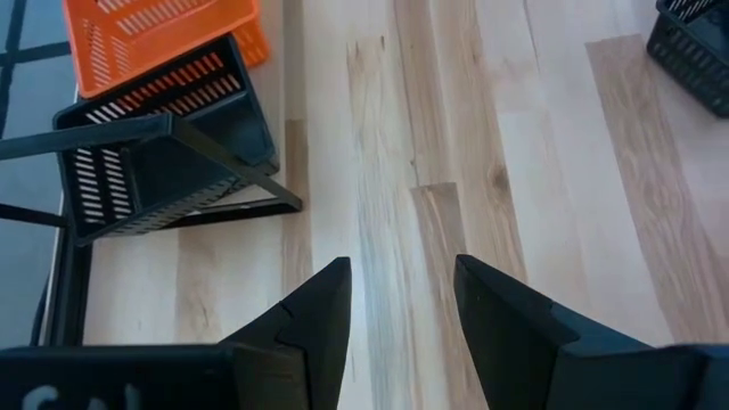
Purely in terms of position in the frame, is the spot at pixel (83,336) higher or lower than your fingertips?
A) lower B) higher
A
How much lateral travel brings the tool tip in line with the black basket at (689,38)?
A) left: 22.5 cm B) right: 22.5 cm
B
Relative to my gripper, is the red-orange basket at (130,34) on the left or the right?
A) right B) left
B
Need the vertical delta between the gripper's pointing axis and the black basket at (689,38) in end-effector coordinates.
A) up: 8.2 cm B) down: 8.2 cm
A
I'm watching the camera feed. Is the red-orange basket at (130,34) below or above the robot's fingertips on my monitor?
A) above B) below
A
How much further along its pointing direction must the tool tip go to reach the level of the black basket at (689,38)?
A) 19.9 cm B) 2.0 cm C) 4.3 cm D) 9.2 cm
A
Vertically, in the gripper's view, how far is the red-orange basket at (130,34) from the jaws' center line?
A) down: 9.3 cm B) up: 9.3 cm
B
